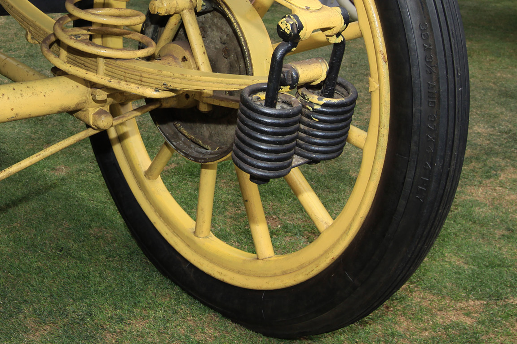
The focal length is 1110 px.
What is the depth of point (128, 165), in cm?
231.4
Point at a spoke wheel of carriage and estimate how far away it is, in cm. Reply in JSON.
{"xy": [387, 61], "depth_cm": 163.7}
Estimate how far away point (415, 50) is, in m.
1.601
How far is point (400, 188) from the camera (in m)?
1.627
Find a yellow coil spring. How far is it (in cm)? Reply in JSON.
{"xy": [104, 22], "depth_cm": 186.5}
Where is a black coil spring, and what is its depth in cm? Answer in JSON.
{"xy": [265, 134], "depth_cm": 155.1}
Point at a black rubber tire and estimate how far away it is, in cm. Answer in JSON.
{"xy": [408, 61], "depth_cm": 160.6}
